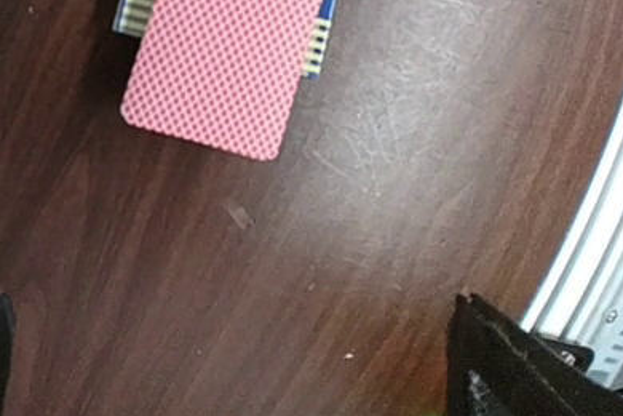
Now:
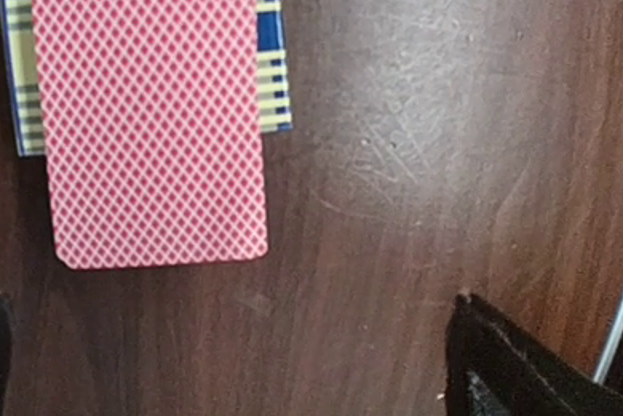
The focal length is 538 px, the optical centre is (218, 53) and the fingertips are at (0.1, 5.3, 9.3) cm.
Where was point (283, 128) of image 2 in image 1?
[311, 77]
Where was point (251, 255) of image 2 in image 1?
[263, 156]
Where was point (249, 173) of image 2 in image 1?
[284, 94]
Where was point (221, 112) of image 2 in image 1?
[280, 44]
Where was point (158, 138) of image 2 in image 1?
[231, 46]
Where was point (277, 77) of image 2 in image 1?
[320, 39]
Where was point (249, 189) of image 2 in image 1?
[280, 106]
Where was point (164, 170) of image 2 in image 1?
[226, 70]
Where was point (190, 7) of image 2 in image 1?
out of view
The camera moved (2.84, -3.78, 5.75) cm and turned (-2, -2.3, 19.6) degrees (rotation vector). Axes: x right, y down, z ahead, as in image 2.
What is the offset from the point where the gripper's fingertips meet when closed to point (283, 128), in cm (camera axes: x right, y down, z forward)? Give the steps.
In image 1: (311, 77)
Lens distortion: small
With the camera's turn undone = (311, 77) rotated by (2, 2.3, -19.6) degrees = (333, 22)
Shift in y = 22 - 128 = -106 px
Pixels from centre = 22 - 53 = -31 px
Depth = (focal length × move down - pixels from centre × move ahead) / shift = (538 × (-3.78) - (-31) × 5.75) / (-106) = (-2033.64 - (-178.25)) / (-106) = -1855.39 / (-106) = 17.5 cm
Right of the camera = (x - centre x) × depth / focal length = (283 - 218) × 17.5 / 538 = 2.1 cm
Down from the camera = (y - centre y) × depth / focal length = (128 - 53) × 17.5 / 538 = 2.4 cm
From the fingertips = (right, down, depth) - fingertips = (2.1, 2.4, 17.5) - (0.1, 5.3, 9.3) = (2.0, -2.9, 8.2) cm
Is that point where the fingertips would close? no
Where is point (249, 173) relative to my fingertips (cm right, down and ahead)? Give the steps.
In image 1: (284, 94)
Lens distortion: small
With the camera's turn undone = (284, 94) rotated by (2, 2.3, -19.6) degrees = (312, 47)
Shift in y = 47 - 173 = -126 px
Pixels from centre = 47 - 53 = -6 px
Depth = (focal length × move down - pixels from centre × move ahead) / shift = (538 × (-3.78) - (-6) × 5.75) / (-126) = (-2033.64 - (-34.5)) / (-126) = -1999.14 / (-126) = 15.9 cm
Right of the camera = (x - centre x) × depth / focal length = (249 - 218) × 15.9 / 538 = 0.9 cm
Down from the camera = (y - centre y) × depth / focal length = (173 - 53) × 15.9 / 538 = 3.5 cm
From the fingertips = (right, down, depth) - fingertips = (0.9, 3.5, 15.9) - (0.1, 5.3, 9.3) = (0.8, -1.8, 6.6) cm
Is that point where the fingertips would close? no
